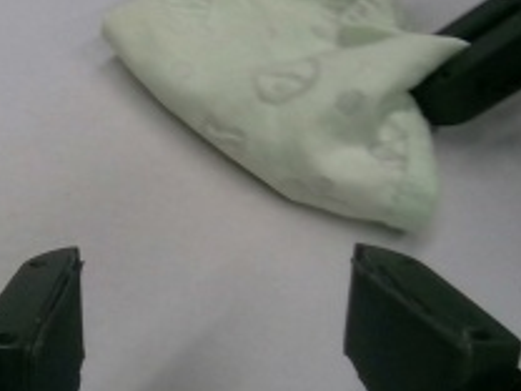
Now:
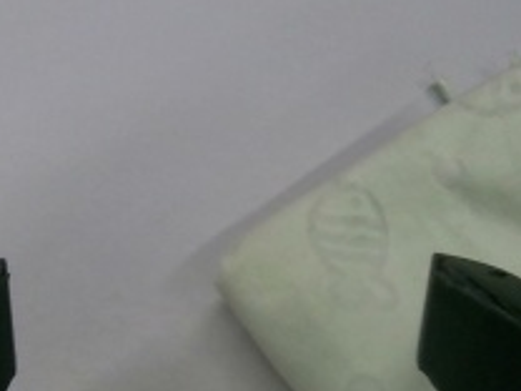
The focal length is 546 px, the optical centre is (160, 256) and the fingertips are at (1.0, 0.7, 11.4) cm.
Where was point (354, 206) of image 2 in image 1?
out of view
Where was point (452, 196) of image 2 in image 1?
out of view
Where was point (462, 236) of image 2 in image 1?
[257, 3]
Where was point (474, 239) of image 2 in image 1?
[264, 4]
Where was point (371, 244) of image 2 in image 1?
[201, 8]
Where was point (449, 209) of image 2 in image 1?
out of view
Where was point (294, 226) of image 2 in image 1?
[152, 0]
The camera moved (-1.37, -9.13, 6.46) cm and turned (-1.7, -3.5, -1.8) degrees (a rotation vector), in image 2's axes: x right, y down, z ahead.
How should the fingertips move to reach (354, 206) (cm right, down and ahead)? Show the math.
In image 1: out of view, so can't triangulate
Depth: about 13.9 cm
Right of the camera = (x - centre x) * depth / focal length = (354 - 160) * 13.9 / 546 = 4.9 cm
Down from the camera = (y - centre y) * depth / focal length = (206 - 256) * 13.9 / 546 = -1.3 cm
From the fingertips = (right, down, depth) - fingertips = (4.9, -1.3, 13.9) - (1.0, 0.7, 11.4) = (3.9, -2.0, 2.5) cm
If I closed now, would that point be between the fingertips? no
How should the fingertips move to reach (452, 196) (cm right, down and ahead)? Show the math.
In image 1: out of view, so can't triangulate
Depth: about 13.7 cm
Right of the camera = (x - centre x) * depth / focal length = (452 - 160) * 13.7 / 546 = 7.3 cm
Down from the camera = (y - centre y) * depth / focal length = (196 - 256) * 13.7 / 546 = -1.5 cm
From the fingertips = (right, down, depth) - fingertips = (7.3, -1.5, 13.7) - (1.0, 0.7, 11.4) = (6.3, -2.2, 2.3) cm
If I closed now, would that point be between the fingertips? no
